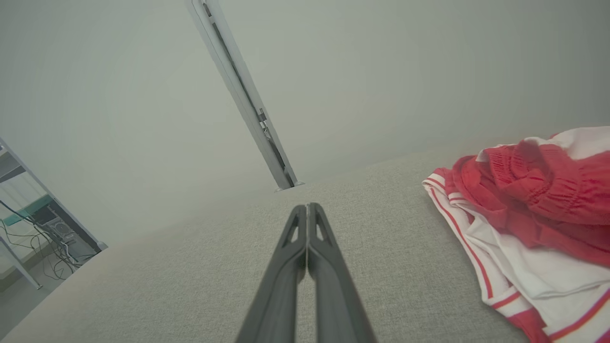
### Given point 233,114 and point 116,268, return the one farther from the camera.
point 233,114

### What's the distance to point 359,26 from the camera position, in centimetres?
54.1

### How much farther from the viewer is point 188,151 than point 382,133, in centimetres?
10.0

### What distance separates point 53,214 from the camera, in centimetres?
122.7

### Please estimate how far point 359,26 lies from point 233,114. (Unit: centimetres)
40.0

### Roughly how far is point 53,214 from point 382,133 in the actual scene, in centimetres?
171.9

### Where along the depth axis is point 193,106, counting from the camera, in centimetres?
68.5

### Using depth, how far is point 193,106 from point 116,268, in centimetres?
46.7

